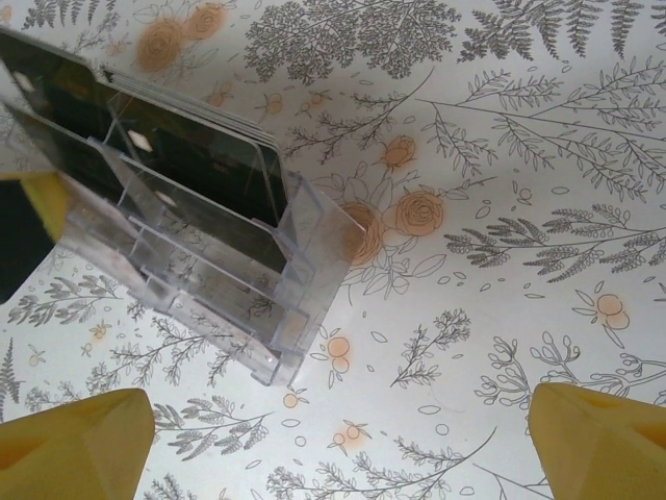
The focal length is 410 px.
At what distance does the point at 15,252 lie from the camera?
187 mm

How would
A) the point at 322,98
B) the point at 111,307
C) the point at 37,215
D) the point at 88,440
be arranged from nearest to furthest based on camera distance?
the point at 88,440 < the point at 37,215 < the point at 322,98 < the point at 111,307

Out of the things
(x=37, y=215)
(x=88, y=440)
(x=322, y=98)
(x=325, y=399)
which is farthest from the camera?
(x=322, y=98)

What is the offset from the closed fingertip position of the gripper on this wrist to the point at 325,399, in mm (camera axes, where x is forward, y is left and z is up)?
(135, 7, -49)

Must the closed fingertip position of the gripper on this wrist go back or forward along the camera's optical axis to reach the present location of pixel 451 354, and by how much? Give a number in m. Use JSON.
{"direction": "forward", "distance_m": 0.119}

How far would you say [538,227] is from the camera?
21.0 cm

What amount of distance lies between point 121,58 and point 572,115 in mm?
325

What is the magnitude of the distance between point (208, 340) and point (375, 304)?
0.360 ft

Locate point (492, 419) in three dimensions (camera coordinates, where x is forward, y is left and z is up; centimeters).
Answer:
(20.2, -7.8, -8.5)

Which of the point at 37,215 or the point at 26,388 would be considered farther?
the point at 26,388

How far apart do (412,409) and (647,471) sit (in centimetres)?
16.2

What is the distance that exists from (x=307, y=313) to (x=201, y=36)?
0.223m

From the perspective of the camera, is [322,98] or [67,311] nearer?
[322,98]

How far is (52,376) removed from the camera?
29.1 centimetres

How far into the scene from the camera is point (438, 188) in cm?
22.9

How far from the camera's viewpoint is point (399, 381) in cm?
21.8

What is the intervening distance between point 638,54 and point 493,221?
0.113 meters

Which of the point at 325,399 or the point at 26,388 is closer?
the point at 325,399

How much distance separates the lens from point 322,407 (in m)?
0.229

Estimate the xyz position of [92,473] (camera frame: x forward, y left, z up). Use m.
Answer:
(0.073, 0.044, -0.040)

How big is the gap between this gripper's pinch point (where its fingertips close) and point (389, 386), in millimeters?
135

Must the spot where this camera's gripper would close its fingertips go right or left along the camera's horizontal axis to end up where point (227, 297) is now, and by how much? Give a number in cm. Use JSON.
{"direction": "left", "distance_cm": 7.0}

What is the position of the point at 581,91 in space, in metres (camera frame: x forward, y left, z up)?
(0.214, -0.131, 0.084)

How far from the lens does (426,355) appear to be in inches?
8.51

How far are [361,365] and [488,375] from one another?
0.066m

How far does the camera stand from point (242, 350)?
0.816ft

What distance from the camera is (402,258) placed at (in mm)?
229
